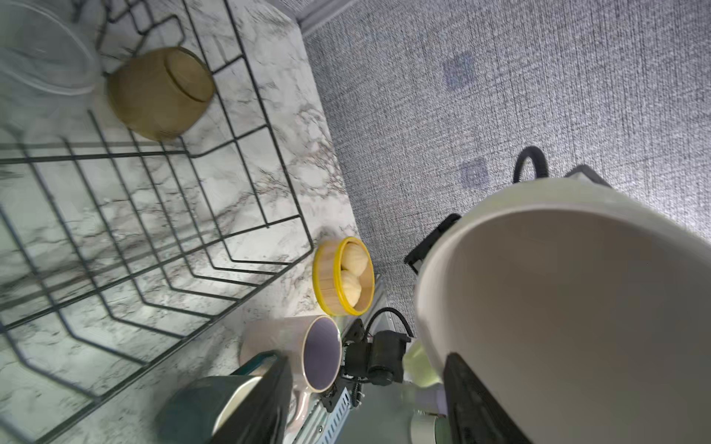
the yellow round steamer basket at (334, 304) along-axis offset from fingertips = 0.314 m
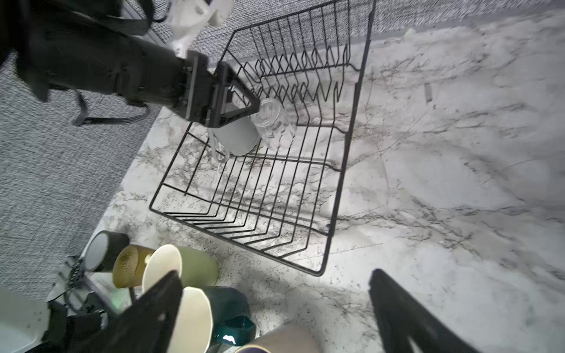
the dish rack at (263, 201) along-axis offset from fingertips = 0.278 m
